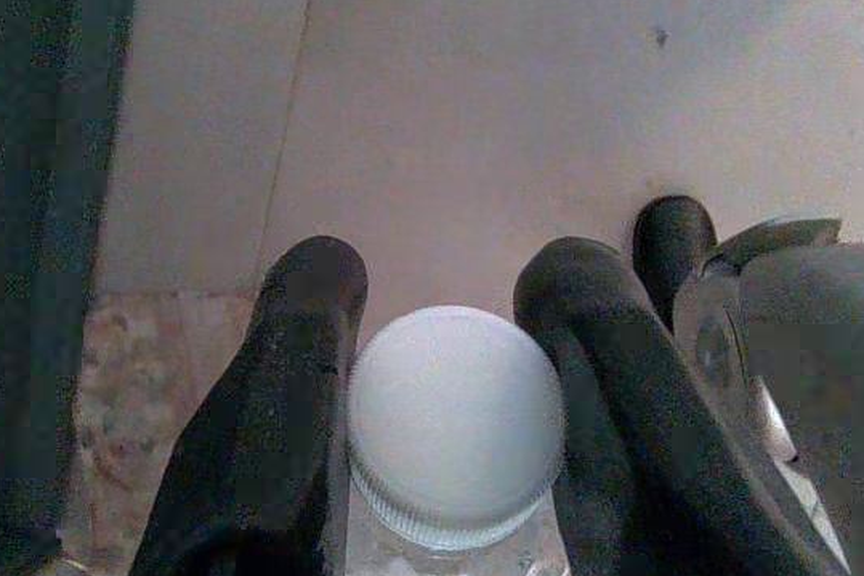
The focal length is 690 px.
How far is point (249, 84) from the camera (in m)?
0.661
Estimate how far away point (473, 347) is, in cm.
8.2
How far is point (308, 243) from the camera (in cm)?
10.3
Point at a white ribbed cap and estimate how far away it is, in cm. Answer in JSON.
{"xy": [456, 424], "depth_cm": 7.7}
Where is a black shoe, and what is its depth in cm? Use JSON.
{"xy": [675, 235], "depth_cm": 56.9}
